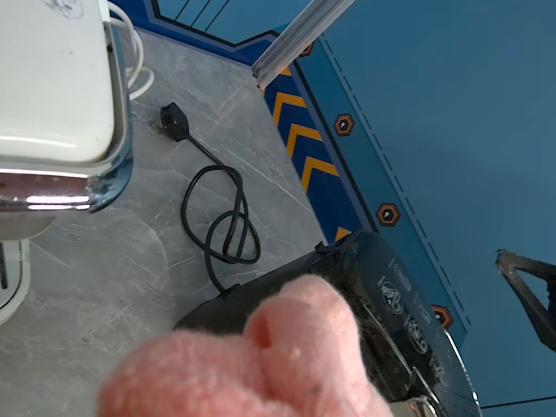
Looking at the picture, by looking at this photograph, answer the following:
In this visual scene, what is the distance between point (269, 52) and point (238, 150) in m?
0.318

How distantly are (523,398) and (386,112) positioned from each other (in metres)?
0.517

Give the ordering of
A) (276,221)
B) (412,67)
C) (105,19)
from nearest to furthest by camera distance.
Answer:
(105,19), (276,221), (412,67)

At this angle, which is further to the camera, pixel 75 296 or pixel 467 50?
pixel 467 50

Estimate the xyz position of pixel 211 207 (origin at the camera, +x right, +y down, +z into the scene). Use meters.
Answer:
(-0.101, -0.002, 0.535)

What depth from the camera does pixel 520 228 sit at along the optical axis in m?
0.623

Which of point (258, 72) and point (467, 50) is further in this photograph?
point (258, 72)

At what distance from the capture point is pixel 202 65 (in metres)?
0.685

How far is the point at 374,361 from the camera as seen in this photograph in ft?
0.876

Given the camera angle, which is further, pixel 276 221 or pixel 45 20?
pixel 276 221

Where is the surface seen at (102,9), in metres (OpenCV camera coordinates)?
(-0.090, -0.095, 0.181)

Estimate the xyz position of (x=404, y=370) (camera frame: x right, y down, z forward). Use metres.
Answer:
(0.086, 0.105, 0.260)

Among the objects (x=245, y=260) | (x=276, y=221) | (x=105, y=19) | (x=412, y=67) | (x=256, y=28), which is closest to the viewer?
(x=105, y=19)

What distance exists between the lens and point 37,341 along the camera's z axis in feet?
0.988

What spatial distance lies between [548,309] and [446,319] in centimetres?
37.8

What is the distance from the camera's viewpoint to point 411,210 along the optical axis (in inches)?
28.32

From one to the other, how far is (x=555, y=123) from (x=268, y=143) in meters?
0.465

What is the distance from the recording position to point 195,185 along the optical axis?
531 millimetres

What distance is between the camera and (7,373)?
0.277 m

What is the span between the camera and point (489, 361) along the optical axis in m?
0.656

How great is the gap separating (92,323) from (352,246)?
254 millimetres

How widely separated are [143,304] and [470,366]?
0.586 m

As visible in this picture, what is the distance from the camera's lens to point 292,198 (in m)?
0.716
